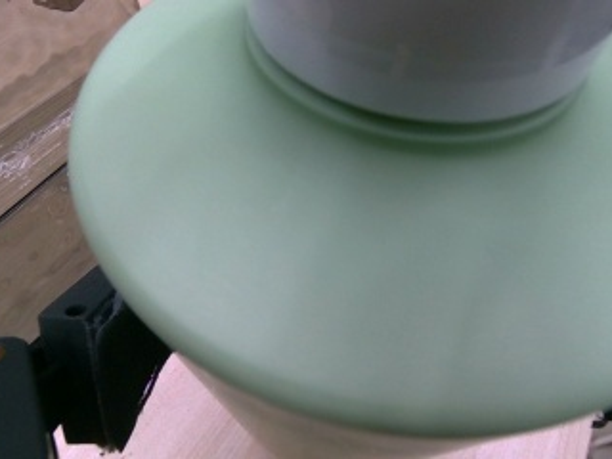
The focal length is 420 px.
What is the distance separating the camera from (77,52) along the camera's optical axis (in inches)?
12.62

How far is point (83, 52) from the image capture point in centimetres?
32.4

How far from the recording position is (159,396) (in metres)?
0.204

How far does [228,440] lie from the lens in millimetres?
193

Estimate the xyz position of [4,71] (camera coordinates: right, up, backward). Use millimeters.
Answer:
(-203, 106, -284)

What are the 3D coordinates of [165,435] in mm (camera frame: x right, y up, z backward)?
(-65, -96, -195)

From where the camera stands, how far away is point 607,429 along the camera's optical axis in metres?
0.216

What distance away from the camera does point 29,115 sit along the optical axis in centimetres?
30.7

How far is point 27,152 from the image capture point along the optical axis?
290 millimetres

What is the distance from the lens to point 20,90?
0.299 metres

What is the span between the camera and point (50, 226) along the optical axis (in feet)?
0.822
